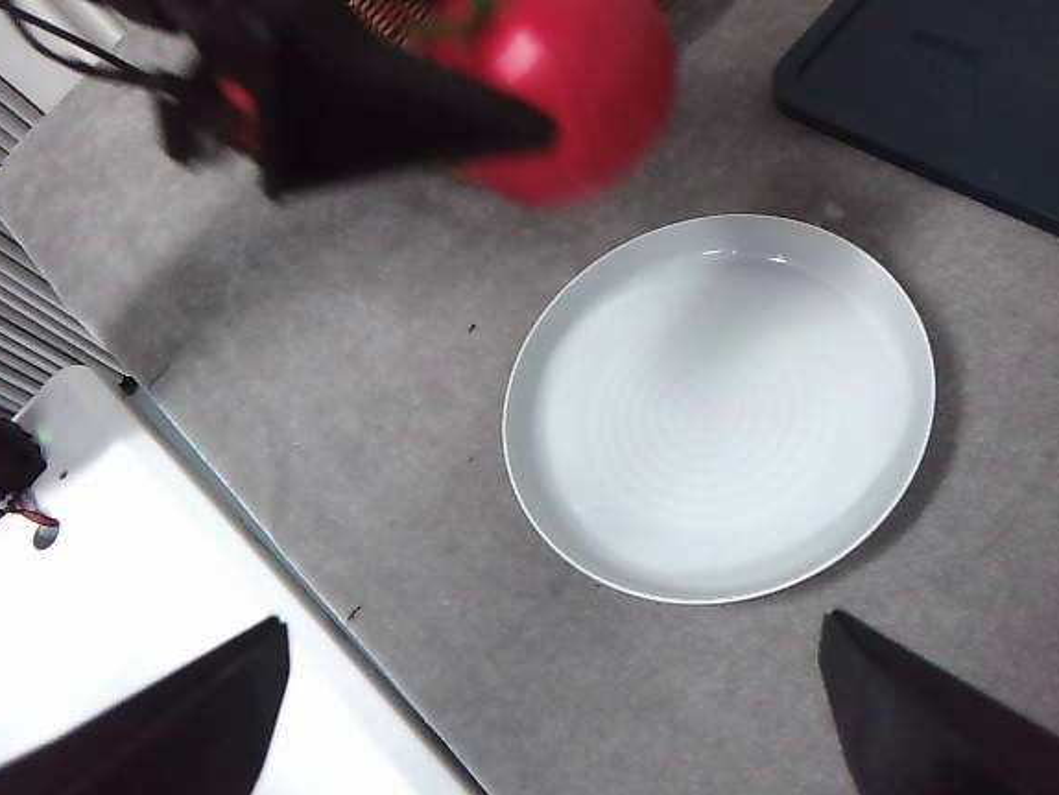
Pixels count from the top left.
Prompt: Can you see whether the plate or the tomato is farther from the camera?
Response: plate

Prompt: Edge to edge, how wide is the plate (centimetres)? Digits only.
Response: 18.6

